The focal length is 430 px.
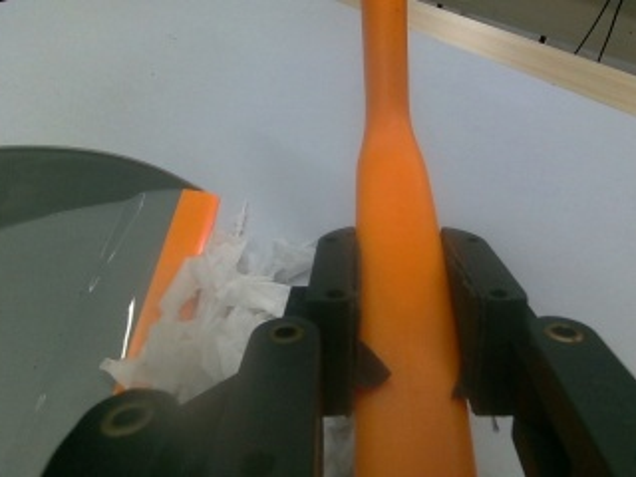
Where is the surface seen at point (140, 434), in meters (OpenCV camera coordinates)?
(-0.022, 0.024, 0.056)

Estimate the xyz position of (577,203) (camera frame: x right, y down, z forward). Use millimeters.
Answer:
(131, -18, 206)

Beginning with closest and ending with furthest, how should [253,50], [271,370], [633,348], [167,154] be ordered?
[271,370], [633,348], [167,154], [253,50]

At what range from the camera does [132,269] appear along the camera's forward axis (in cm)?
19.0

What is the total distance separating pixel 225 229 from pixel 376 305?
12.6 centimetres

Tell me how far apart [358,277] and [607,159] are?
0.210 m

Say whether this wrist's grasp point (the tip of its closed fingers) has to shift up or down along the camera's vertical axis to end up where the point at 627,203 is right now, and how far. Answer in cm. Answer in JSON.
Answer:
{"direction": "up", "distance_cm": 2.4}

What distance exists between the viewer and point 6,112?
10.65 inches

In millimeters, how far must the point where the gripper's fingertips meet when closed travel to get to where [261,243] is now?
97

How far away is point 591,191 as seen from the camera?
21.1 cm

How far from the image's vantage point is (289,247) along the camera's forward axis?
19.3 cm

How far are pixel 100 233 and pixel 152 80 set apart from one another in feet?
0.437

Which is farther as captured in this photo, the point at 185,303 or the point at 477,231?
the point at 477,231

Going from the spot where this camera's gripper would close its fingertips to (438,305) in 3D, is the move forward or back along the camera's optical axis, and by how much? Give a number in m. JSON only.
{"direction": "back", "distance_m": 0.021}

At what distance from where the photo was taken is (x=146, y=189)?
0.217m

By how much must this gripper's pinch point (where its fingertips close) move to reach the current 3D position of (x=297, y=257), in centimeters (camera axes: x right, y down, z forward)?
(-2.8, 0.2, 7.8)

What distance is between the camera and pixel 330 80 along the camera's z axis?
28.6 cm

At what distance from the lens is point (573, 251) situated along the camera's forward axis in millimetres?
187

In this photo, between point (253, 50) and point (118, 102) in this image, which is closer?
point (118, 102)

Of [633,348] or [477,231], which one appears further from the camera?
[477,231]

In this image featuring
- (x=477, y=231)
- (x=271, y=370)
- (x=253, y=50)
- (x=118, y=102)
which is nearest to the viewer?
(x=271, y=370)

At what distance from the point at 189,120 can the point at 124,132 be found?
0.119 feet

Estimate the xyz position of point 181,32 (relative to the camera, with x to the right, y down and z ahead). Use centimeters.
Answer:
(-10.2, -15.5, 33.5)

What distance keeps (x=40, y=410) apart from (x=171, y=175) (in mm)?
116

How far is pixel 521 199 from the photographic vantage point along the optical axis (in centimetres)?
20.9

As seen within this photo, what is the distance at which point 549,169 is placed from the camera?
0.222 meters

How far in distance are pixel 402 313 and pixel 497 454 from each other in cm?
8.1
